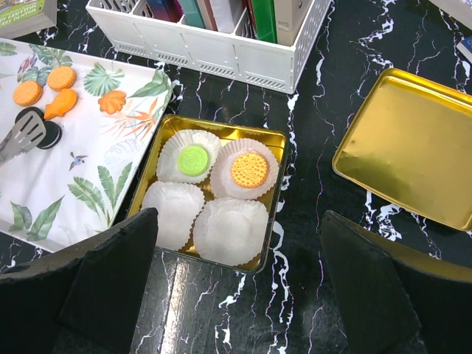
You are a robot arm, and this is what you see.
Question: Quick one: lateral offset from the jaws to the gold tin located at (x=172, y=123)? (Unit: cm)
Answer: Looks like 8.7 centimeters to the left.

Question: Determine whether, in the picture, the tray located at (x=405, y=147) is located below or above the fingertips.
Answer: The tray located at (x=405, y=147) appears above the fingertips in the picture.

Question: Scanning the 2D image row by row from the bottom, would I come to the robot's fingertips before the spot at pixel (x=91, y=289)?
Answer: No.

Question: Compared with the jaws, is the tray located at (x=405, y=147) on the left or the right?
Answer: Pretty sure it's right.

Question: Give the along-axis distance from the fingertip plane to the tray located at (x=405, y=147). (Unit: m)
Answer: Looks like 0.189 meters.

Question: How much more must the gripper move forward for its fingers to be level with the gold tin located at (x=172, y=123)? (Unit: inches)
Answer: 9.1 inches from the fingertips.

